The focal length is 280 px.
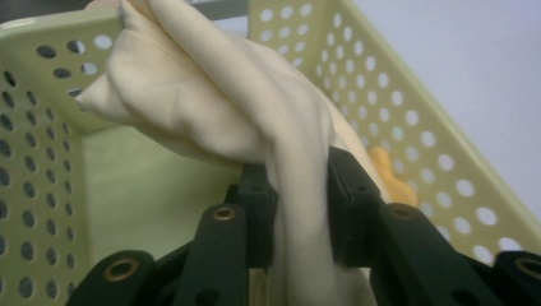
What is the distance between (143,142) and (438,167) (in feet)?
0.65

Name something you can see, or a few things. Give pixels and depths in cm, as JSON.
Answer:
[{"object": "cream cloth", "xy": [211, 96], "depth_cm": 8.7}]

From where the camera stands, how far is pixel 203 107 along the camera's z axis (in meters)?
0.09

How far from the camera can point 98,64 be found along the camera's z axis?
17.3 centimetres

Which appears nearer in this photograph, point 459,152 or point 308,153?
point 308,153

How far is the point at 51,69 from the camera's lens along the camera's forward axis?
163 millimetres

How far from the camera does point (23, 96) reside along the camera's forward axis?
0.15 meters

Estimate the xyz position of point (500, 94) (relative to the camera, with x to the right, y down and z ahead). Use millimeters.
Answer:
(230, -58, 275)

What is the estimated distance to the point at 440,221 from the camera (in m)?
0.15

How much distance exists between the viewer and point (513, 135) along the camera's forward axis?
0.25m

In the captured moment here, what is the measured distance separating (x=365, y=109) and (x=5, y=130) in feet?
0.66

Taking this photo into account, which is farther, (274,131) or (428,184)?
(428,184)

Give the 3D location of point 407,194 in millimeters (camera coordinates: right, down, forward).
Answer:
(82, 25, 165)

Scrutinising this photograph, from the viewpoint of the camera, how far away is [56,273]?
13.1cm

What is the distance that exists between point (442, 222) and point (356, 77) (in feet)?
0.34

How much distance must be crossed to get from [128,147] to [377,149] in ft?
0.59

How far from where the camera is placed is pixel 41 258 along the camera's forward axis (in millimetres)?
124

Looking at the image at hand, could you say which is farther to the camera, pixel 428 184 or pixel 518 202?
pixel 428 184
